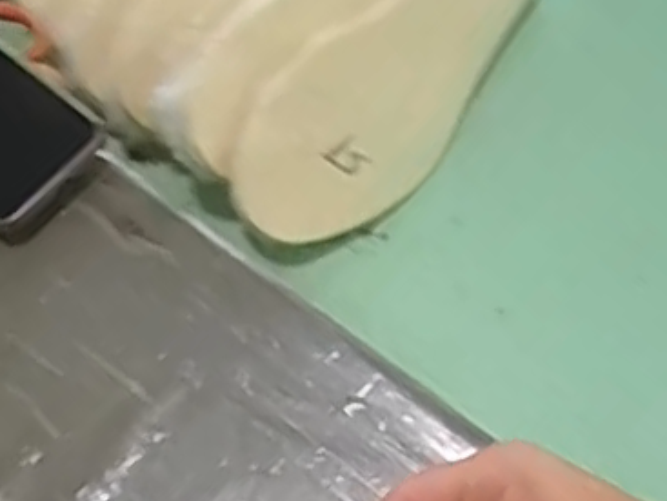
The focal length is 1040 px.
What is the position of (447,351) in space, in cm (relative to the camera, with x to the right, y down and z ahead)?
(6.0, 5.3, 54.0)

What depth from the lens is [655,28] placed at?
0.62 meters

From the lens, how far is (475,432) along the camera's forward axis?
46.4cm

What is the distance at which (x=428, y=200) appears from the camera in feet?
1.93

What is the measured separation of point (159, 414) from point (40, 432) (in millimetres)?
56

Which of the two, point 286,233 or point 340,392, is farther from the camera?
point 286,233

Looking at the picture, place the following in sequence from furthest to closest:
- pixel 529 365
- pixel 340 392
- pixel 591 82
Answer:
pixel 591 82, pixel 529 365, pixel 340 392

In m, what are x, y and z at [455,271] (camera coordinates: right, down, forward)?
(0.066, 0.012, 0.565)

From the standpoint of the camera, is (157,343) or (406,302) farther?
(406,302)

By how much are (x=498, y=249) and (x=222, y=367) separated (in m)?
0.17

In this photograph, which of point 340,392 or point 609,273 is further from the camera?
point 609,273

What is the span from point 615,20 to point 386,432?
1.000 ft

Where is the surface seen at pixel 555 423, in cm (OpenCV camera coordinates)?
(11.2, 8.7, 51.9)

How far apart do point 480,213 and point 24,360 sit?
254mm

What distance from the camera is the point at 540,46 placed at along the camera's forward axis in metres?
0.63

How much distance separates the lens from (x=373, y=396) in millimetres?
474

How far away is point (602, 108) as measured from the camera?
0.60m

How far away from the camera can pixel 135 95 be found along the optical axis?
1.895 feet

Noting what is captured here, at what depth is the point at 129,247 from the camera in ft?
1.72

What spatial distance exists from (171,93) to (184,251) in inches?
3.36

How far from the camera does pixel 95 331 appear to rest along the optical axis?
0.50m

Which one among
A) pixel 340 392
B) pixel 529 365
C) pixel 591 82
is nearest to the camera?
pixel 340 392

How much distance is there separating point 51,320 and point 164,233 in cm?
7.0
